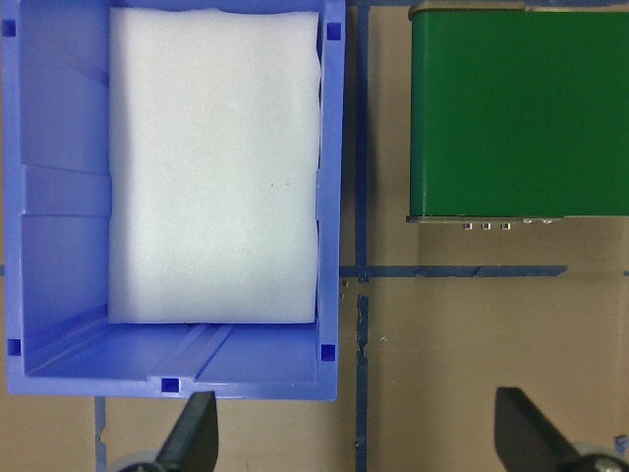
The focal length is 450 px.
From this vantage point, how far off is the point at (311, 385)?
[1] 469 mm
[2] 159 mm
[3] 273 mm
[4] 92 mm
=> 3
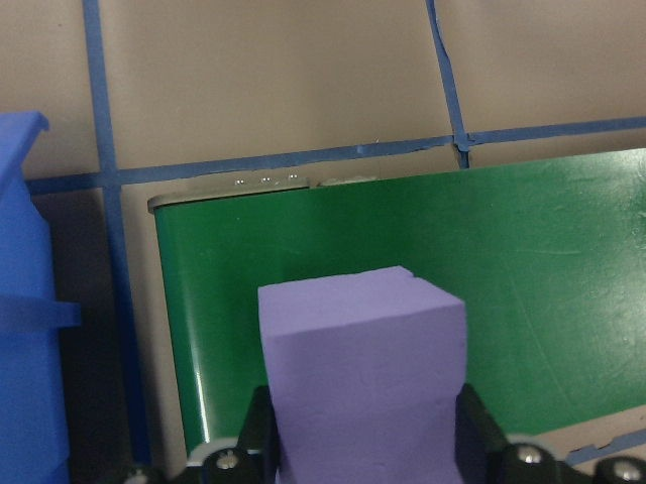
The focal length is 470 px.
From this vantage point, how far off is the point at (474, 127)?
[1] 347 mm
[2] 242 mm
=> 1
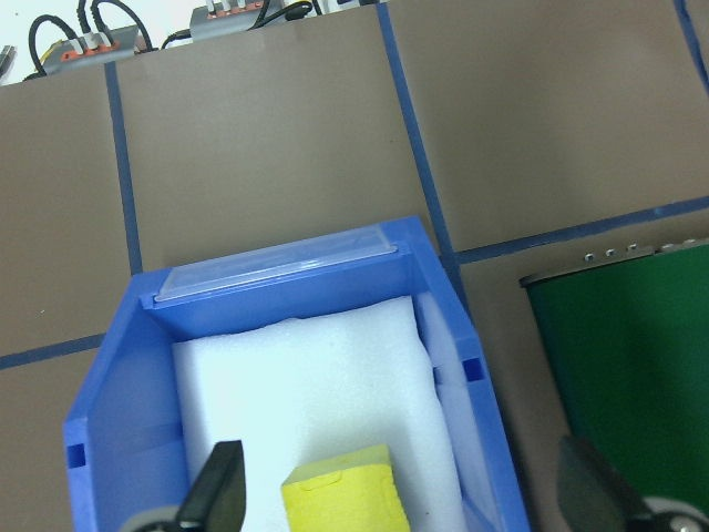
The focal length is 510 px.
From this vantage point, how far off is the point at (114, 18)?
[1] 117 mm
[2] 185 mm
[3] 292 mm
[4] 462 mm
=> 4
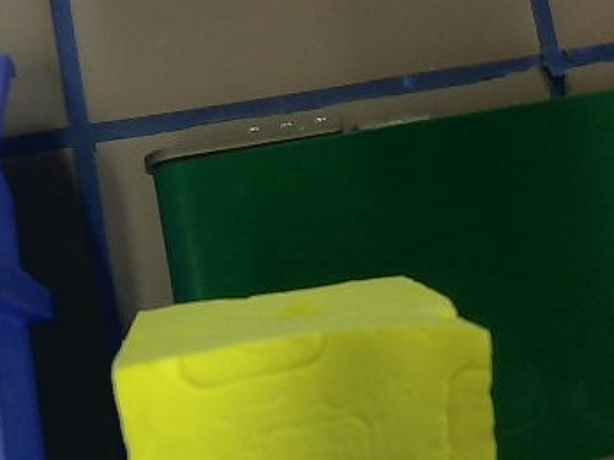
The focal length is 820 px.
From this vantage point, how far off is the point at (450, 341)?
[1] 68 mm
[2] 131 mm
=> 2
